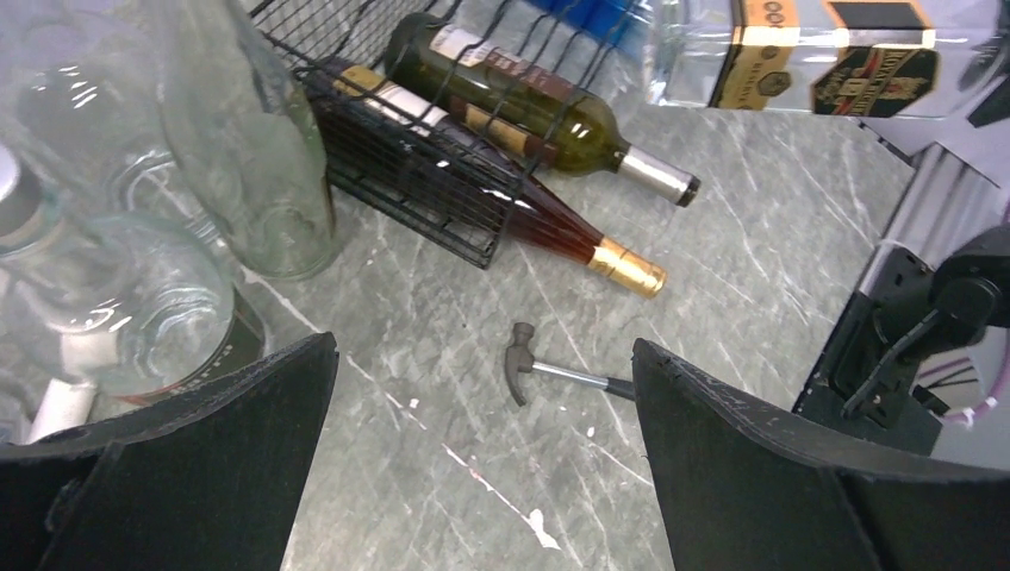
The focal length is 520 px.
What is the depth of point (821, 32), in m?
0.294
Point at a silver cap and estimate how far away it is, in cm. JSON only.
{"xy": [30, 184], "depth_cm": 16.5}
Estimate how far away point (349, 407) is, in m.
0.383
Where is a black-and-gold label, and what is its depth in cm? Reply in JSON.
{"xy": [755, 80], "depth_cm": 31.6}
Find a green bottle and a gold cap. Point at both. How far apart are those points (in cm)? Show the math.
Green bottle: at (496, 80), depth ≈ 42.4 cm
Gold cap: at (615, 261), depth ≈ 41.5 cm
Gap in the image plane ≈ 17.8 cm
Depth gap = 42.4 - 41.5 = 0.9 cm
Total distance = √(gap in the image plane² + depth gap²) = √(17.8² + 0.9²) = 17.8 cm
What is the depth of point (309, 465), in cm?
13.1
